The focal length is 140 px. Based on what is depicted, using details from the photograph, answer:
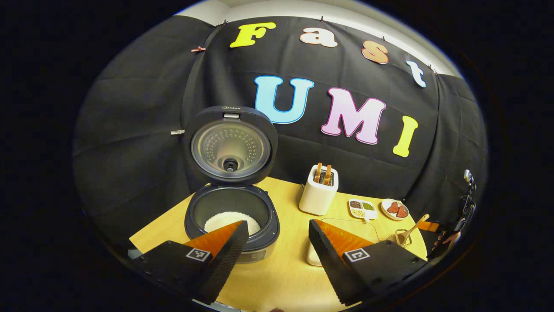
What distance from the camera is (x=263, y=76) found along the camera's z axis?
67.1cm

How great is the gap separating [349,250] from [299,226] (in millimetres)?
428

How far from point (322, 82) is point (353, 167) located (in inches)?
22.28

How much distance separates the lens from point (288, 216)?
49.3cm

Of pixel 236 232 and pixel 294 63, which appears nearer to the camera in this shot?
pixel 236 232

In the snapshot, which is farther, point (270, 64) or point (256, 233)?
point (270, 64)

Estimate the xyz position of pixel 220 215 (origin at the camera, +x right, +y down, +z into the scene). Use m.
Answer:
(-0.177, 0.211, 0.371)

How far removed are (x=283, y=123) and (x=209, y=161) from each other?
0.486 metres

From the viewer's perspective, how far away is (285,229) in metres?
0.419

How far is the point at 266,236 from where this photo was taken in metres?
0.246

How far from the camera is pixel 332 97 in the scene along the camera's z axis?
2.077 ft

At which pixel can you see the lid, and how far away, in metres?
(231, 145), 0.334 metres

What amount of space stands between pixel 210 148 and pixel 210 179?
0.108 m

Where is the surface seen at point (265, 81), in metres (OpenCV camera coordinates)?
(-0.062, -0.476, 0.677)

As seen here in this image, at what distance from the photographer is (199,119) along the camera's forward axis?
253mm

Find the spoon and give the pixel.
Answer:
[413,228]

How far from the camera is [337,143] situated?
695 millimetres

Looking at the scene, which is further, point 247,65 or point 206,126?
point 247,65

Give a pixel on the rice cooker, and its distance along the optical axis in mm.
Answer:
(233,217), 380 mm

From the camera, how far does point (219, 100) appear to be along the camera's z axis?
73.3 cm
